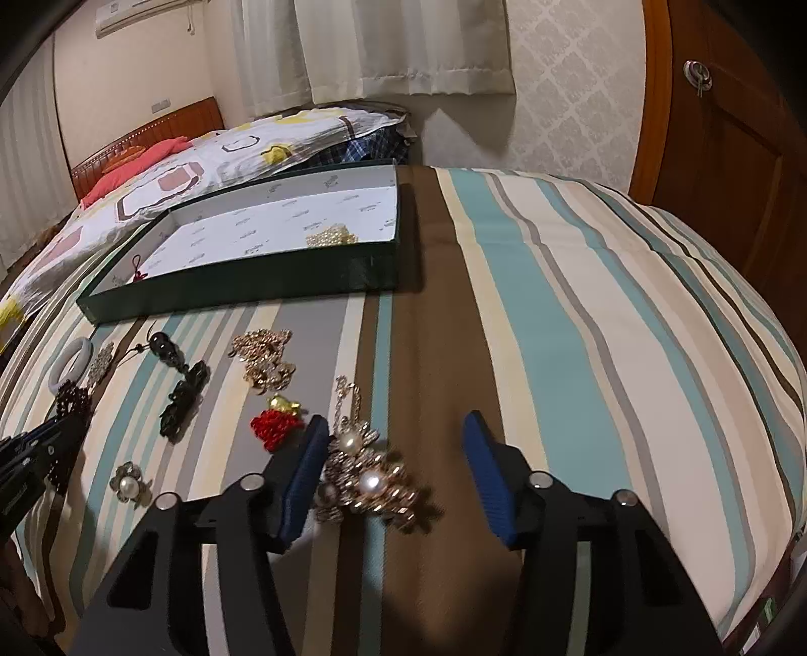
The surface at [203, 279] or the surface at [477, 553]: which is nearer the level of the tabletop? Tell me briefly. The surface at [477, 553] is lower.
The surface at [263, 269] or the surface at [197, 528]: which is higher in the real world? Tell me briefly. It's the surface at [197, 528].
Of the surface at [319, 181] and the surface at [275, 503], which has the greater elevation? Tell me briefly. It's the surface at [275, 503].
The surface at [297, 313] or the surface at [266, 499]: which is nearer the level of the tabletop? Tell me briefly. The surface at [297, 313] is lower.
